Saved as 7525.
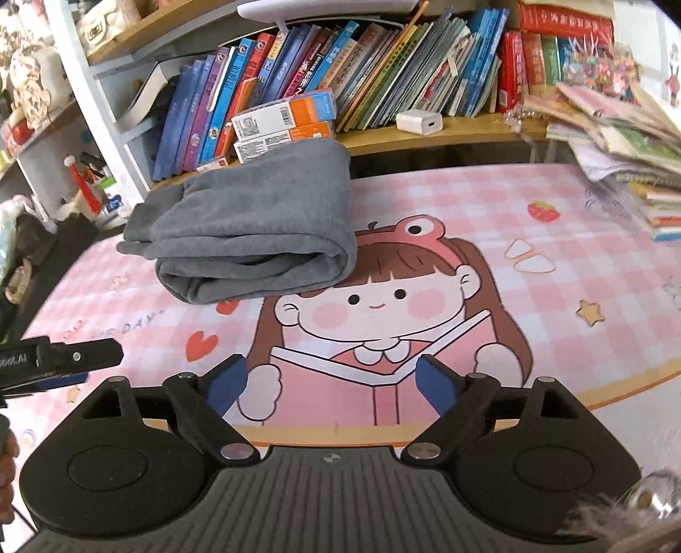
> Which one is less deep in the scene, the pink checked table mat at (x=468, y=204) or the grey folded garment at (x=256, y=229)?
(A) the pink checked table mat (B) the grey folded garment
B
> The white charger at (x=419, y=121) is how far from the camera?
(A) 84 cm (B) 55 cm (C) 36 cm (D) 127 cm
C
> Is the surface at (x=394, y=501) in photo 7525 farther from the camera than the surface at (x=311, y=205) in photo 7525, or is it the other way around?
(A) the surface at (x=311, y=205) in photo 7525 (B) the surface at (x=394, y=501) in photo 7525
A
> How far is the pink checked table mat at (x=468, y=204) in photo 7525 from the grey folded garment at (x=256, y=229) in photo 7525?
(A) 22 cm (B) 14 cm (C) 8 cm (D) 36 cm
A
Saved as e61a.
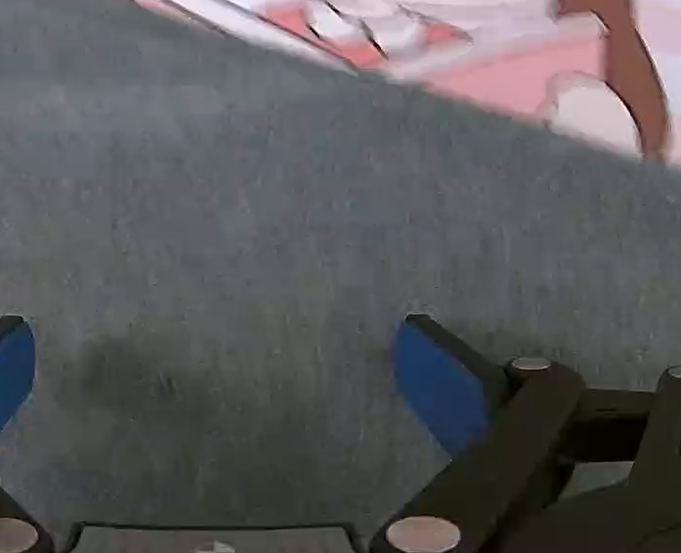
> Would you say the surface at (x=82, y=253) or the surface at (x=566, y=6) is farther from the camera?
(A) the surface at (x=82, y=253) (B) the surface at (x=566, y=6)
B
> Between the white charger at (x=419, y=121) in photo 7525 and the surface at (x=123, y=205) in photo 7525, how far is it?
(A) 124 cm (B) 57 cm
B
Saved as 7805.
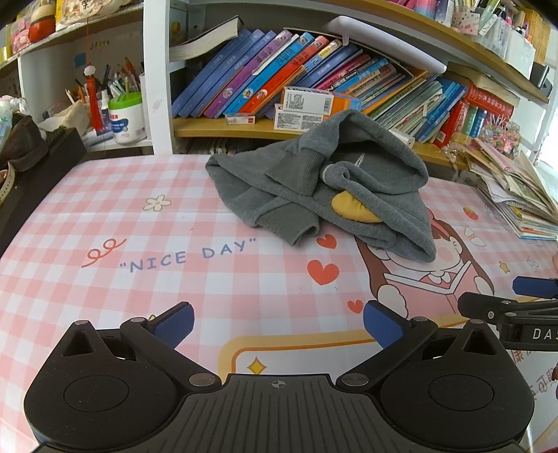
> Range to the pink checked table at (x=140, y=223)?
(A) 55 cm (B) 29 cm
B
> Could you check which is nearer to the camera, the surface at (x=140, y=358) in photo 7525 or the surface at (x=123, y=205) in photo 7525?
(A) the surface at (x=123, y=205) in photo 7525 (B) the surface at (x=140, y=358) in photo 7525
B
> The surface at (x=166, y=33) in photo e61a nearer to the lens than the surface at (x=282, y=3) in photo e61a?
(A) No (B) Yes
B
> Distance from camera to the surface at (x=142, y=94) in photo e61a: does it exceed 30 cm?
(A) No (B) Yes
A
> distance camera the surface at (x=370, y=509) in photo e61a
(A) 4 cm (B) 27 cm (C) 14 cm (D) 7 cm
C
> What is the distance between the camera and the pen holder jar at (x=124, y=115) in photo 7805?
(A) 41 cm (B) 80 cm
A
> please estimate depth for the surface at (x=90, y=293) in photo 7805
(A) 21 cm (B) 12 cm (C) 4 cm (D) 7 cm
A
